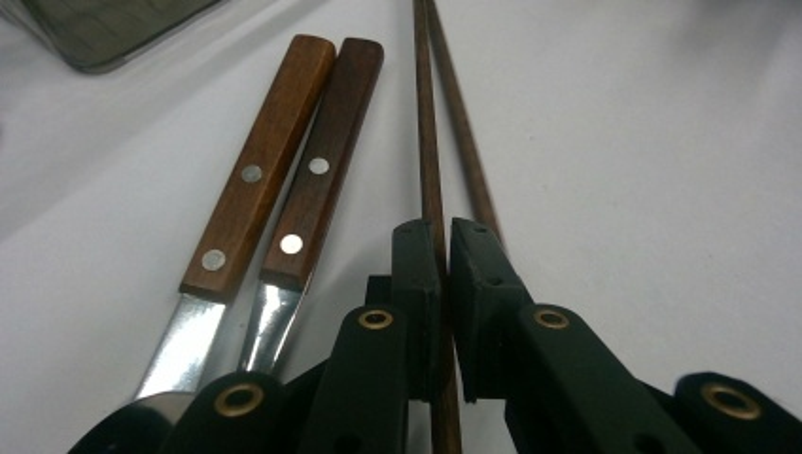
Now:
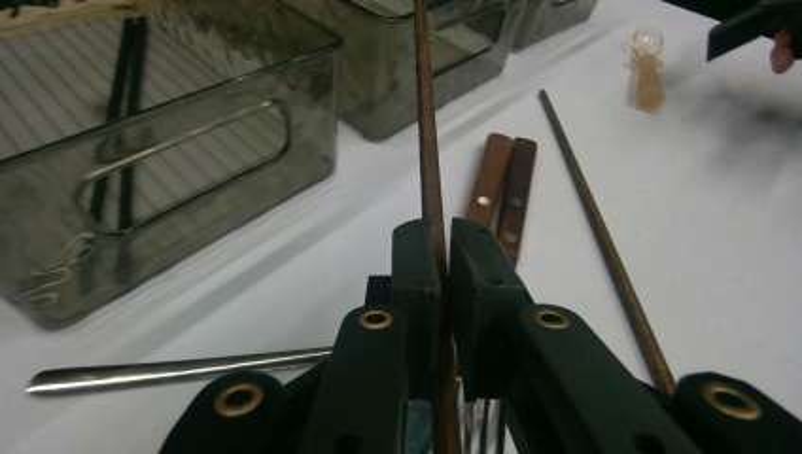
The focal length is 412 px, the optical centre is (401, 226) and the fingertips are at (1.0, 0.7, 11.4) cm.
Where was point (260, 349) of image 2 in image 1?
out of view
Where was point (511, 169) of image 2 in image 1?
[322, 101]
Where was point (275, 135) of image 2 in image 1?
out of view
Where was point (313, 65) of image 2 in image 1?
out of view
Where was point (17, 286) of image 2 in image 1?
out of view
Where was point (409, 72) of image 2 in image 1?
out of view
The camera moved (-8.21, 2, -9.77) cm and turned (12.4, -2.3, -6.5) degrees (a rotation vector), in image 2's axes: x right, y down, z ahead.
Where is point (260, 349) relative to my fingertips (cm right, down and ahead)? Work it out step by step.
In image 1: out of view, so can't triangulate
Estimated depth ≈ 16.7 cm
Right of the camera = (x - centre x) * depth / focal length = (260 - 401) * 16.7 / 412 = -5.7 cm
Down from the camera = (y - centre y) * depth / focal length = (349 - 226) * 16.7 / 412 = 5.0 cm
From the fingertips = (right, down, depth) - fingertips = (-5.7, 5.0, 16.7) - (1.0, 0.7, 11.4) = (-6.7, 4.3, 5.3) cm
Would the fingertips close on that exact spot? no
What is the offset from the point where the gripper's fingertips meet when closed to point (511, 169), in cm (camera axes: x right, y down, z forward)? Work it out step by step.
In image 1: (322, 101)
Lens distortion: small
Without the rotation = (322, 101) rotated by (-12.4, 2.3, 6.5) degrees = (351, 187)
Disparity in x = 351 - 511 = -160 px
Pixels from centre = 351 - 401 = -50 px
Depth = (focal length * move right - pixels from centre * move ahead) / disparity = (412 * (-8.21) - (-50) * (-9.77)) / (-160) = (-3382.52 - 488.5) / (-160) = -3871.02 / (-160) = 24.2 cm
Right of the camera = (x - centre x) * depth / focal length = (511 - 401) * 24.2 / 412 = 6.5 cm
Down from the camera = (y - centre y) * depth / focal length = (169 - 226) * 24.2 / 412 = -3.3 cm
From the fingertips = (right, down, depth) - fingertips = (6.5, -3.3, 24.2) - (1.0, 0.7, 11.4) = (5.5, -4.0, 12.8) cm
Would the fingertips close on that exact spot? no
